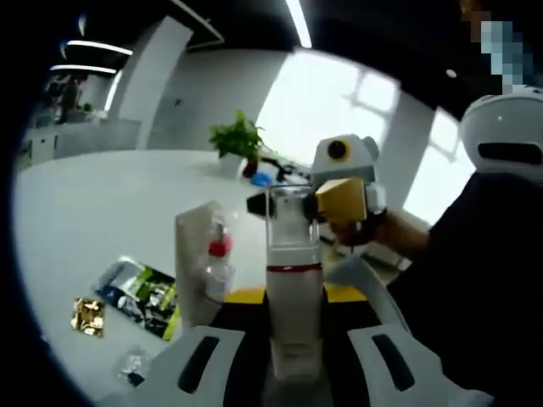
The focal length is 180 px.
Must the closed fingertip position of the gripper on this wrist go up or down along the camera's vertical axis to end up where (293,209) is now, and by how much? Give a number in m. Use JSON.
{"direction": "up", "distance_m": 0.050}

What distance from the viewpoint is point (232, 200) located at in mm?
677

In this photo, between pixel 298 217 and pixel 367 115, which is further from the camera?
pixel 367 115

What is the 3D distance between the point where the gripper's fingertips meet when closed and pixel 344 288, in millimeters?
45

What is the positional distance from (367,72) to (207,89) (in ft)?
8.014

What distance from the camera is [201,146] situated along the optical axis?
2463 millimetres

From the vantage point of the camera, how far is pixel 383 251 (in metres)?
2.164

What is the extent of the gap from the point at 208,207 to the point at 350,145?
16.4 cm

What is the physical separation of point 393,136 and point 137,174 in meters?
2.618

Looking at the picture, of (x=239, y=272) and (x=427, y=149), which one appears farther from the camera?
(x=427, y=149)

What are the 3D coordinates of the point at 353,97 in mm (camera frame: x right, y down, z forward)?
(880, -1518, 1999)

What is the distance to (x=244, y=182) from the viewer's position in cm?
96.6

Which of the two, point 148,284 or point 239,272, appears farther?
point 239,272

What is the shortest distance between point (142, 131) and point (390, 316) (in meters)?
3.164

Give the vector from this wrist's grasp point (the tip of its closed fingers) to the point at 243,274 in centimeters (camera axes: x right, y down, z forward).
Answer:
(-9.0, 8.3, 22.0)

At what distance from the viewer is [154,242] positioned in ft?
0.993

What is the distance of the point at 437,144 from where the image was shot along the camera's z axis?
6.030 ft

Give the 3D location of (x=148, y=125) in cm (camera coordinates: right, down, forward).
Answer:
(-214.6, -127.3, 192.4)

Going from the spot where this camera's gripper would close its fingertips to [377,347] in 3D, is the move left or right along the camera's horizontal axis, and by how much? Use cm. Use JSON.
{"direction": "right", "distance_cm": 3.6}

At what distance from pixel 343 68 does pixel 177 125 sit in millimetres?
2746

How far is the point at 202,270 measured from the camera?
168 mm

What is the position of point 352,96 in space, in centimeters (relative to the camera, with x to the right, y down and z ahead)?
(86.9, -153.0, 199.7)

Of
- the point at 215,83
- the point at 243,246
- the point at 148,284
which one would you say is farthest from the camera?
the point at 215,83

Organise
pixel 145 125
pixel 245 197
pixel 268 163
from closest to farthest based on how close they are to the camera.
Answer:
pixel 245 197, pixel 268 163, pixel 145 125

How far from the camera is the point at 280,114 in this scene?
2.230 m

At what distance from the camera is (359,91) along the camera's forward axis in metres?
1.959

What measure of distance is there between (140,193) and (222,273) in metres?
0.494
